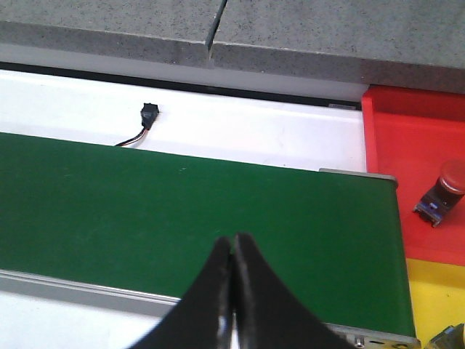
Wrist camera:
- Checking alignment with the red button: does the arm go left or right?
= right
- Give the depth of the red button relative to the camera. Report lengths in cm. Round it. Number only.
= 36
